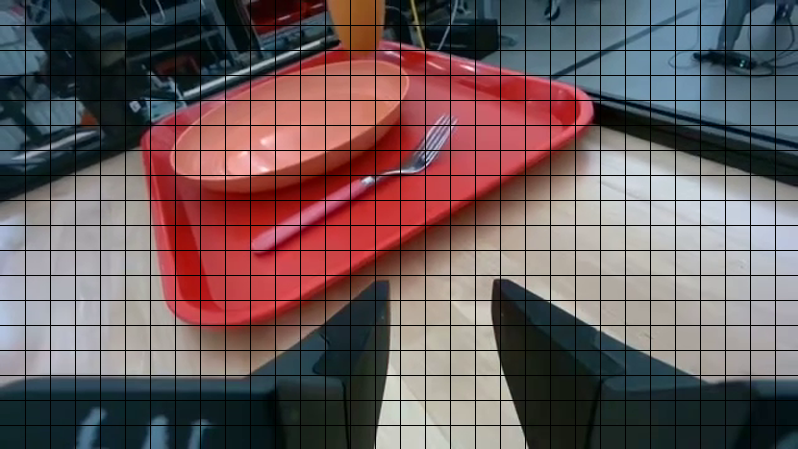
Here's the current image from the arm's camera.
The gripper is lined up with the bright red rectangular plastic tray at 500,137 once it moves 7 centimetres to the right and 1 centimetre up.
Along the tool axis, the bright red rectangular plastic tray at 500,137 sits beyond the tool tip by 26 centimetres.
